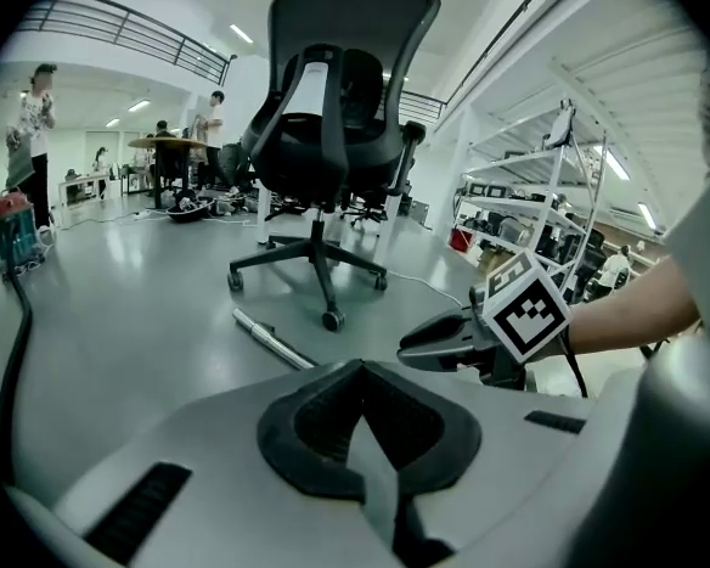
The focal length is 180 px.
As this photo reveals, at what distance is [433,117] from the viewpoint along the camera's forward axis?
12.673 feet

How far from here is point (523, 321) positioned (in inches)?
4.62

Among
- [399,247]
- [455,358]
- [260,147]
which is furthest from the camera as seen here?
[399,247]

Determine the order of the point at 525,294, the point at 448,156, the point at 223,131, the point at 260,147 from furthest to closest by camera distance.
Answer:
the point at 448,156 → the point at 223,131 → the point at 260,147 → the point at 525,294

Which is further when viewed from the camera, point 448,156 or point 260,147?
point 448,156

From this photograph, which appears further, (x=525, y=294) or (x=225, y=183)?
(x=225, y=183)

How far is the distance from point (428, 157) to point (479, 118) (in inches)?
115.40

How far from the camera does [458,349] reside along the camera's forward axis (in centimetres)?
17.0

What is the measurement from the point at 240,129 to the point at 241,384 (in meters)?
5.388

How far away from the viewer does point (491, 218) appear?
2167 mm

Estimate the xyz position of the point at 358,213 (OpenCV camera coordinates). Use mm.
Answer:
(39, -955, 2382)

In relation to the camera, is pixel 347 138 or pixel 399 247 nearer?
pixel 347 138

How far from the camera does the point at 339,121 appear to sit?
338mm

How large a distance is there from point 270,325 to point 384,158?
52.1 centimetres

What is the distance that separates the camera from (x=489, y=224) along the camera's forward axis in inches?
76.62

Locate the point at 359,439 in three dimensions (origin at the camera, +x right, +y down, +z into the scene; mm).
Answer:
(6, 299, 299)

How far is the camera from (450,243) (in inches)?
111.62

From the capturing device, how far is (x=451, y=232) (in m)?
2.715

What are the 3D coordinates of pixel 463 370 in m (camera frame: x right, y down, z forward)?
(0.330, 0.270, 0.492)

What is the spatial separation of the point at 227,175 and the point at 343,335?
433.9cm

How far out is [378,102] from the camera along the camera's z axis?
14.42 inches

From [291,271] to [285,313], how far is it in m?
0.298

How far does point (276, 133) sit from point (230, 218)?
57.60 inches
